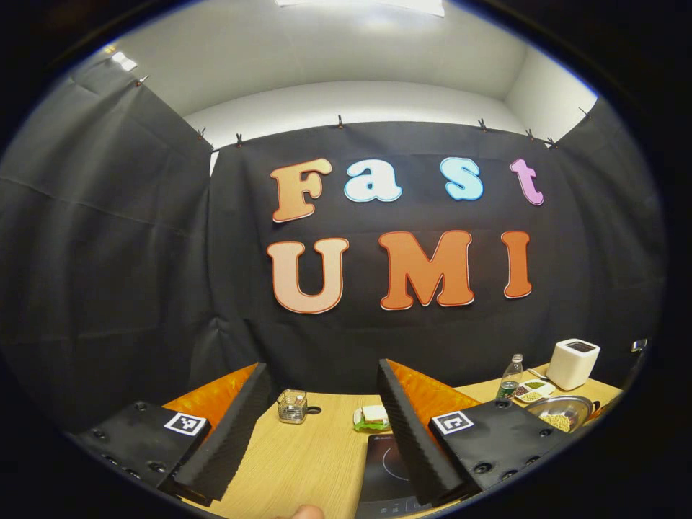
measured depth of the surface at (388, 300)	77.0 centimeters
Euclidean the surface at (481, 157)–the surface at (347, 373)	122.2 centimeters
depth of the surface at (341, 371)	75.5 centimeters
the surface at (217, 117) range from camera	186.6 centimeters
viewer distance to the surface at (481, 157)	85.9 centimeters
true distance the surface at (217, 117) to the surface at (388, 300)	284.3 centimeters
